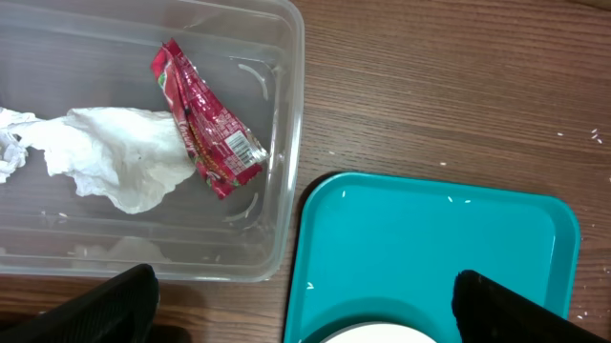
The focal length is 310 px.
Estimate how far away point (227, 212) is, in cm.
29.8
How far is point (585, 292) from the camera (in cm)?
35.5
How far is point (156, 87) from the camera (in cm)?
28.2
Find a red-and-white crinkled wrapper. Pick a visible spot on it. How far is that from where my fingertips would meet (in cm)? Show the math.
Where the fingertips would meet: at (303, 281), depth ≈ 9.5 cm
Red-and-white crinkled wrapper: at (227, 153), depth ≈ 27.9 cm
Forward = object depth - fingertip depth = 27.9 - 9.5 = 18.4 cm
Right of the fingertips ≈ -7.0 cm
Down from the fingertips ≈ -5.0 cm
Straight-line distance = sqrt(forward^2 + right^2 + down^2) = sqrt(18.4^2 + (-7.0)^2 + (-5.0)^2) = 20.3 cm
